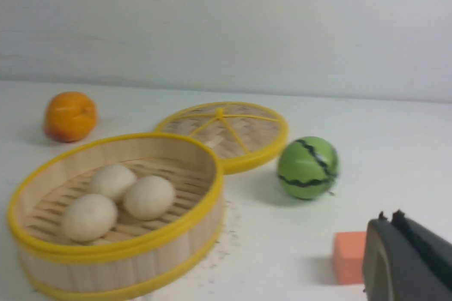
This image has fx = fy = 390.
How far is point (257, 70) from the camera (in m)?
0.768
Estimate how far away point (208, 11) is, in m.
0.733
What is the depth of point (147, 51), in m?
0.802
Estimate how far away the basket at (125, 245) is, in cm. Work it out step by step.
True span ≈ 19.3 cm
Opposite edges: (18, 249), (222, 186)
Span in the image = √((222 - 18)² + (249 - 186)²) = 214 px
Depth = focal length · true span / span in the image = 390 · 19.3 / 214 = 35.2 cm
